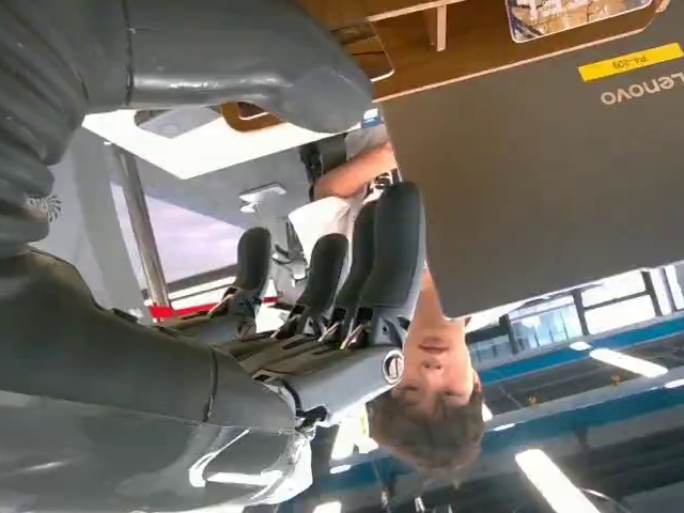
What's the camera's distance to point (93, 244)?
~1.423 m.
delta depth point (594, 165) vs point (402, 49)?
~0.100 m.
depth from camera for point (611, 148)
~0.304 m.
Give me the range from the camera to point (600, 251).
~0.285 m.
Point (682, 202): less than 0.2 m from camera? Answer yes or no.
No.
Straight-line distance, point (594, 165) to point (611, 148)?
~0.018 m.
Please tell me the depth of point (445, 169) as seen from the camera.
~0.314 m.
